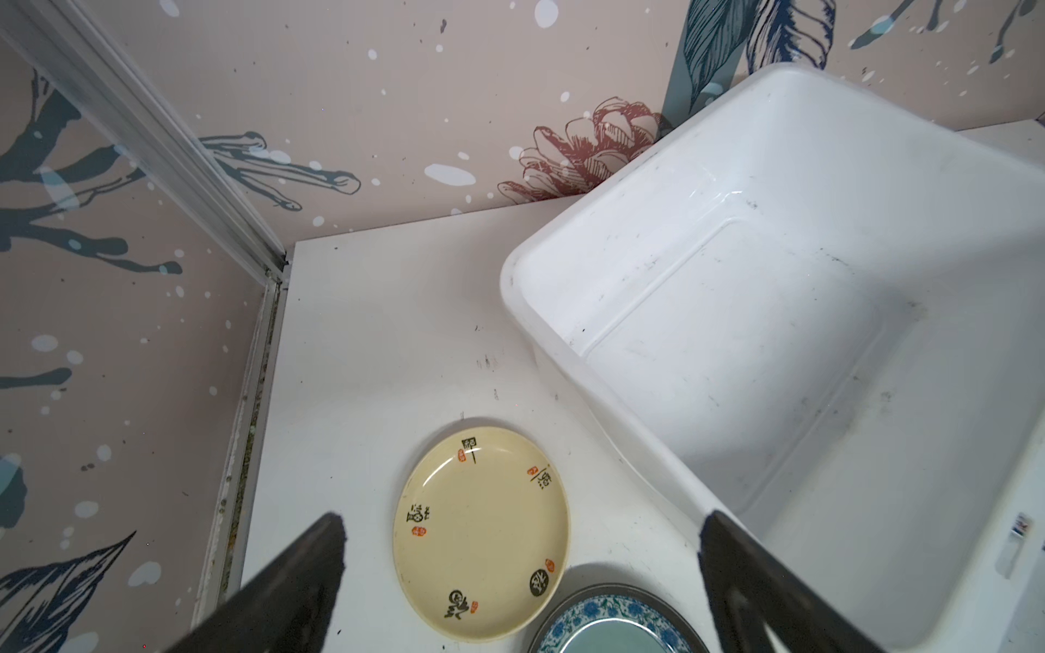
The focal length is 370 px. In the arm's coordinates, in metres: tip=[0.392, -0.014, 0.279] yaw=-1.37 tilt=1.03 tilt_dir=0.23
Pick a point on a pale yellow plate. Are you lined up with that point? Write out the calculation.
Pale yellow plate: pixel (480, 534)
Where the gripper would land if it went straight down: (528, 557)
Error right in the picture: about -0.042 m
Error up in the picture: about 0.017 m
Picture right, in the arm's axes = (cos(yaw), sin(yaw)) = (cos(-1.37), sin(-1.37)) = (0.199, -0.980)
Picture up, in the arm's axes = (-sin(yaw), cos(yaw)) = (0.980, 0.199)
Move = error right * picture right + error up * picture up = -0.042 * (0.199, -0.980) + 0.017 * (0.980, 0.199) = (0.008, 0.045) m
Goal = tip + move = (0.392, -0.014) + (0.008, 0.045) = (0.400, 0.031) m
Length of the move = sqrt(0.008^2 + 0.045^2) = 0.046 m
Lined up (within 0.02 m)? 0.046 >= 0.02, so no
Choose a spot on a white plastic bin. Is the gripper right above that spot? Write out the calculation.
White plastic bin: pixel (781, 302)
Where the gripper would land if it went straight down: (528, 557)
Error right in the picture: about 0.293 m
Error up in the picture: about 0.230 m
Picture right, in the arm's axes = (cos(yaw), sin(yaw)) = (cos(-1.37), sin(-1.37)) = (0.199, -0.980)
Picture up, in the arm's axes = (-sin(yaw), cos(yaw)) = (0.980, 0.199)
Move = error right * picture right + error up * picture up = 0.293 * (0.199, -0.980) + 0.230 * (0.980, 0.199) = (0.284, -0.241) m
Goal = tip + move = (0.392, -0.014) + (0.284, -0.241) = (0.676, -0.255) m
Length of the move = sqrt(0.284^2 + (-0.241)^2) = 0.372 m
Lined up (within 0.02 m)? 0.372 >= 0.02, so no
